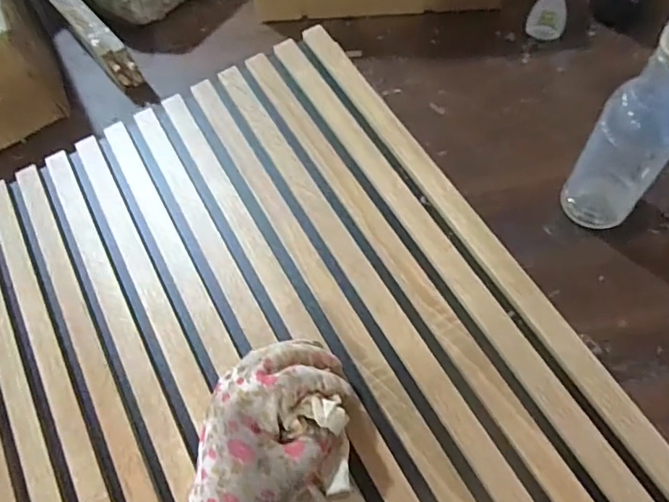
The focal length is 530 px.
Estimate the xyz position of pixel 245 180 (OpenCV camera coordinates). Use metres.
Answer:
(-0.078, -0.060, 0.463)

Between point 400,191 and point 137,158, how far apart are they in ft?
0.798

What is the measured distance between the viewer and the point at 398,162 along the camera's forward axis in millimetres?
458

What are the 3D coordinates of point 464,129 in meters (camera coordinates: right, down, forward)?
(0.143, -0.132, 0.599)

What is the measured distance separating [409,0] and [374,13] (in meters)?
0.045

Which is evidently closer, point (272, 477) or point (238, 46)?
point (272, 477)

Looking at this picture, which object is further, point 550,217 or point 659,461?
point 550,217

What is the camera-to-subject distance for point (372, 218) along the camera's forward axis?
0.436 metres

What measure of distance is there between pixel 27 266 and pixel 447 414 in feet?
1.196

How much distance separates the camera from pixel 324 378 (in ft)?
1.082

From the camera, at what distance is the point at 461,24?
26.21 inches

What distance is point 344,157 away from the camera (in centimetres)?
46.7

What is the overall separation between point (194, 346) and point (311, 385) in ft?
0.395

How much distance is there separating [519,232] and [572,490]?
27.1cm

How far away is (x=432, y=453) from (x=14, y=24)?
59.9 cm

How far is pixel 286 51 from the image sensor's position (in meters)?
0.536

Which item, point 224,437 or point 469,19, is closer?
point 224,437

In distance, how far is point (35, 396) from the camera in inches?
15.21

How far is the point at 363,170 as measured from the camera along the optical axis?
1.504 ft

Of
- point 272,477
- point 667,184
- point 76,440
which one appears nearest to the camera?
point 272,477

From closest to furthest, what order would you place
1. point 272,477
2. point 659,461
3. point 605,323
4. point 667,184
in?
point 272,477 → point 659,461 → point 605,323 → point 667,184

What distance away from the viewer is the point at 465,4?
0.663 metres

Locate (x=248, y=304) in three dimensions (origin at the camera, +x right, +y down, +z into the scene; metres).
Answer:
(-0.068, 0.043, 0.409)
